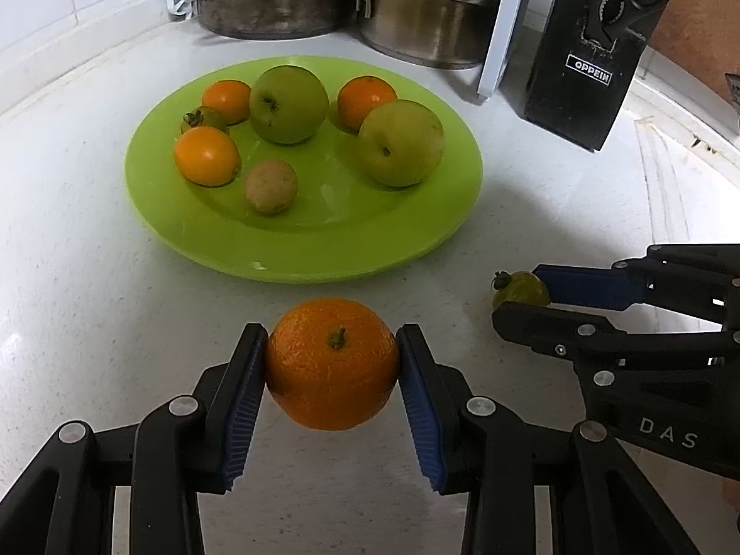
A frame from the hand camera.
Question: With respect to the green plate at (317, 249), where is the orange at (331, 362) in depth from the camera: farther or closer?
Answer: closer

Question: The green plate at (317, 249) doesn't move. Which direction in the frame, up or down, does the orange at (331, 362) have to travel to reach it?
Answer: up

Question: Assess: is the orange at (331, 362) narrow enough for a finger spread of 2.1 cm? Reply YES or NO.
Answer: NO

